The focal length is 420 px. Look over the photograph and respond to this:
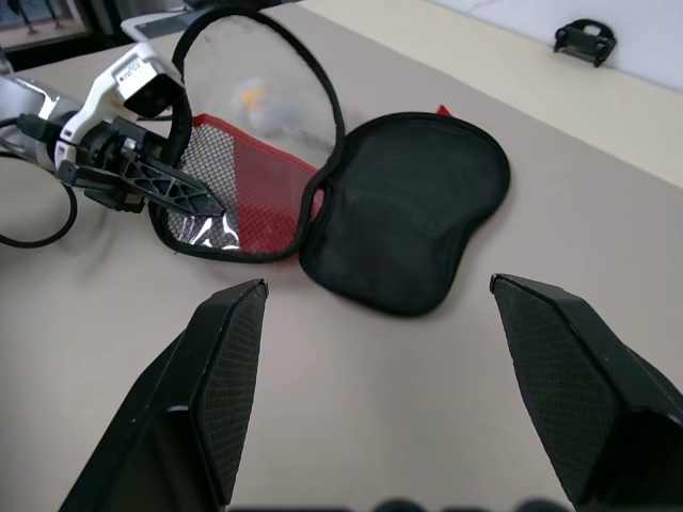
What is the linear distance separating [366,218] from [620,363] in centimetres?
29.8

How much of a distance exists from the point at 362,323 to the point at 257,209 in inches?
4.94

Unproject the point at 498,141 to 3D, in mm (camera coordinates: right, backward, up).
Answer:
(172, -447, 123)

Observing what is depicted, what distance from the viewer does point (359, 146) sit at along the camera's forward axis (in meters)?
0.425

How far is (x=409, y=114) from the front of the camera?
461 millimetres

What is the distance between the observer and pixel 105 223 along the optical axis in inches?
14.47

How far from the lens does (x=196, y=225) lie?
32.7 centimetres

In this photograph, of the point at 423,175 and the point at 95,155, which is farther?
the point at 423,175

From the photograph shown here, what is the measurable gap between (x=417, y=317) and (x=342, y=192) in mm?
142

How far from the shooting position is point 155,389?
62 millimetres

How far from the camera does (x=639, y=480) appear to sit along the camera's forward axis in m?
0.061

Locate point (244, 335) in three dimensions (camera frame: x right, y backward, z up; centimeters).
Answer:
(-1.8, -8.4, -1.6)

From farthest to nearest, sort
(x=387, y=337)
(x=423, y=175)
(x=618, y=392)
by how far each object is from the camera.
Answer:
(x=423, y=175) > (x=387, y=337) > (x=618, y=392)

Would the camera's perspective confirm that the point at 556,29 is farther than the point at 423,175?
Yes

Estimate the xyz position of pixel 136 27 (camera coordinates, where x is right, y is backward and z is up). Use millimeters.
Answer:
(-459, -949, 525)

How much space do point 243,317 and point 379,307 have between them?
0.223m

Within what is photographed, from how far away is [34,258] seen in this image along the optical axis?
344 millimetres

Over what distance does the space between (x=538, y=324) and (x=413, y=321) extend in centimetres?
21.5

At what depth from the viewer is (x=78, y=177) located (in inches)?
11.25

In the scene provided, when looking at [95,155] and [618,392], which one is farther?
[95,155]

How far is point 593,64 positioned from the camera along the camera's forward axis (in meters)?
0.587

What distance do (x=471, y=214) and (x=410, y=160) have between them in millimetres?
87

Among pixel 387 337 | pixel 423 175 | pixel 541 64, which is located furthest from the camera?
pixel 541 64
